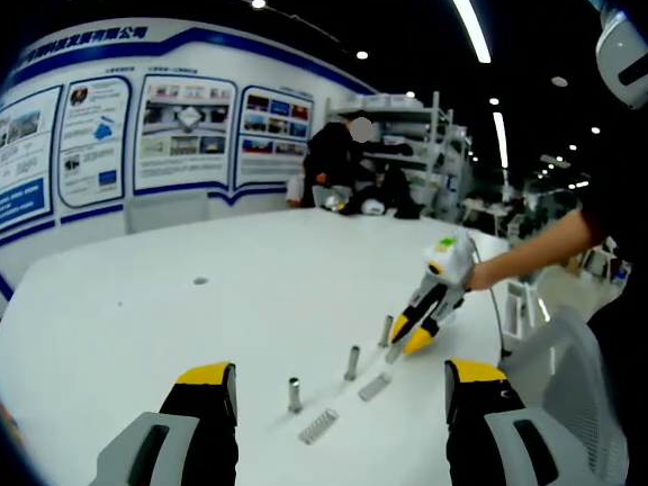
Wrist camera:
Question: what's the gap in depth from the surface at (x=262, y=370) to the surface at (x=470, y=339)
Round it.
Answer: 8 cm

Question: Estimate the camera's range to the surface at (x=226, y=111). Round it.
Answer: 191 cm

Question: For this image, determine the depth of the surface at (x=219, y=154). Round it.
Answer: 202 cm

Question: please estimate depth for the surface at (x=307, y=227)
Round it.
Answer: 105 cm

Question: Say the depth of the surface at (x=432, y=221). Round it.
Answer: 155 cm

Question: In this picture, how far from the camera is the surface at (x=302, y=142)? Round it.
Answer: 267 cm

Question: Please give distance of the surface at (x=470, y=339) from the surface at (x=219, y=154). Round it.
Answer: 233 cm

